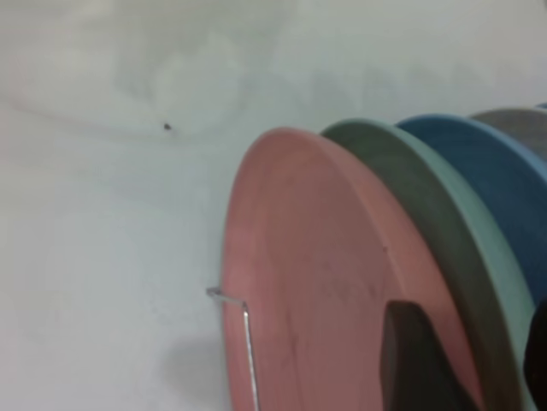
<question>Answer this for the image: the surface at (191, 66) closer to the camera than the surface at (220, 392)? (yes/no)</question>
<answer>No</answer>
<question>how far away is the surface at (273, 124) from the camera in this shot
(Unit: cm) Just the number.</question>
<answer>37.5</answer>
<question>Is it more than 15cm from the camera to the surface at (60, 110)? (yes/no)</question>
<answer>Yes</answer>
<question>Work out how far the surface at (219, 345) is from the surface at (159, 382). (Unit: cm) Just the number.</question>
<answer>4.2</answer>
